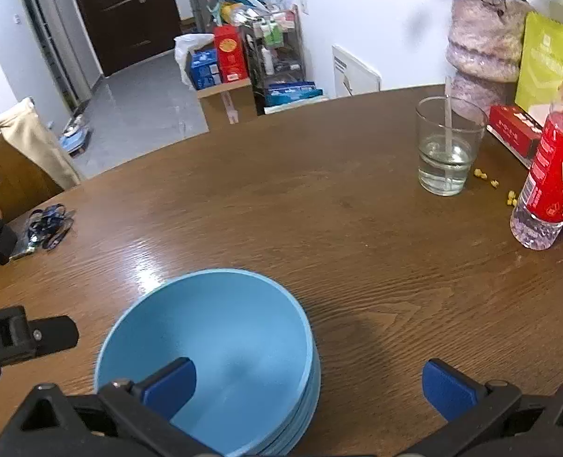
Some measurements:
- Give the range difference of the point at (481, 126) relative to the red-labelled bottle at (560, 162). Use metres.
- 0.099 metres
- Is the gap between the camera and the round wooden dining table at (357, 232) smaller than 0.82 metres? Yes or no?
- yes
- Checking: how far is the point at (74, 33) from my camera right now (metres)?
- 3.158 metres
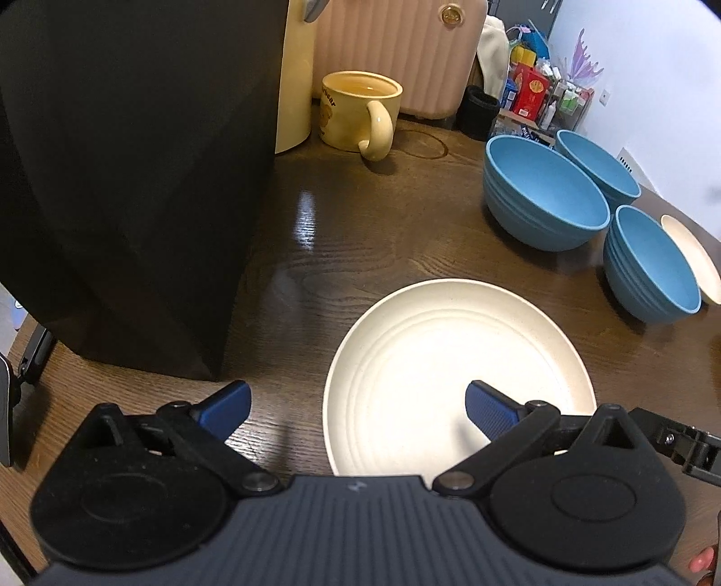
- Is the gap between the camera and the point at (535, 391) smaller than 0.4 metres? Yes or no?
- yes
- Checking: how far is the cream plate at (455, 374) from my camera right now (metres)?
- 0.223 metres
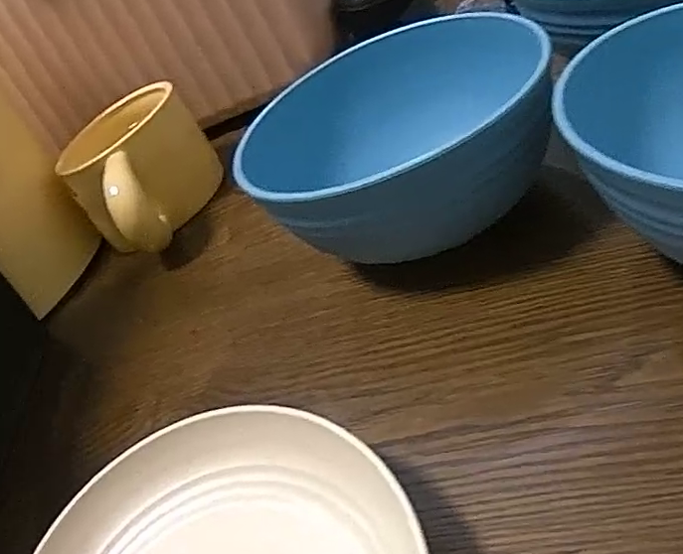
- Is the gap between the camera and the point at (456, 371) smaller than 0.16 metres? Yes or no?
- no
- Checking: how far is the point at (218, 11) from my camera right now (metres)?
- 0.505 metres
